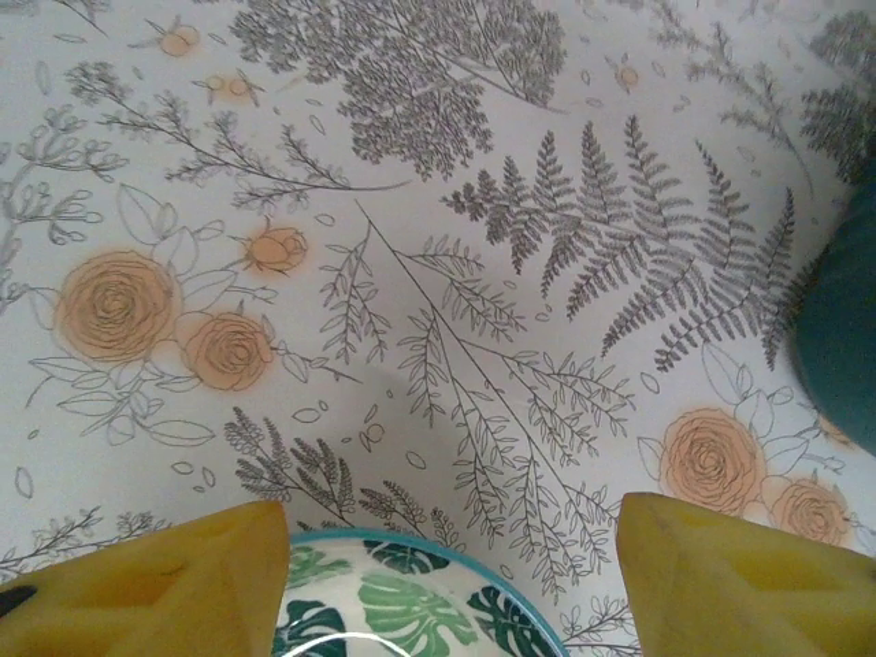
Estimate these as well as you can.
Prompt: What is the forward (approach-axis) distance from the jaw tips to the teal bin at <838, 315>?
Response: 10 cm.

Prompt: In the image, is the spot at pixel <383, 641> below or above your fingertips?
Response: Below.

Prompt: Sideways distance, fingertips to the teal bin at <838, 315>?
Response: Right by 13 cm.

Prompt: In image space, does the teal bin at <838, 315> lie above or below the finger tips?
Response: Above.

